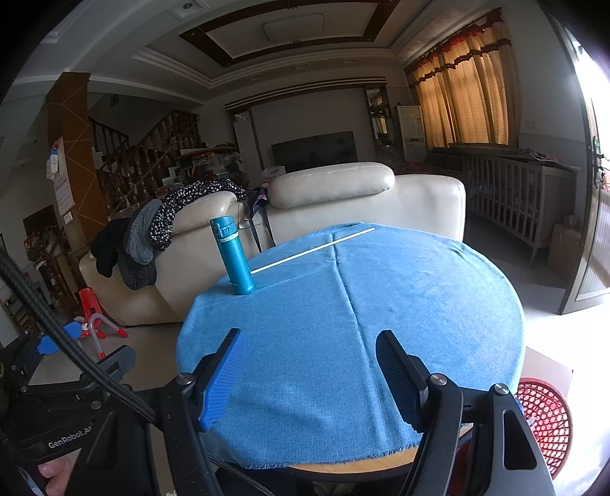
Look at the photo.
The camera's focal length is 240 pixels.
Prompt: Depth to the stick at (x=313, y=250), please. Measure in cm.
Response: roughly 81.9 cm

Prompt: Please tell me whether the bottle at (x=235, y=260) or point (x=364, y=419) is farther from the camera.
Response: the bottle at (x=235, y=260)

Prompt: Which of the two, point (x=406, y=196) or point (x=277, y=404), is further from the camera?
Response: point (x=406, y=196)

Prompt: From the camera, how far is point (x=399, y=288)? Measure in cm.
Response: roughly 53.3 cm

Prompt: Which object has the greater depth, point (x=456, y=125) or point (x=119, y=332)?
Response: point (x=456, y=125)

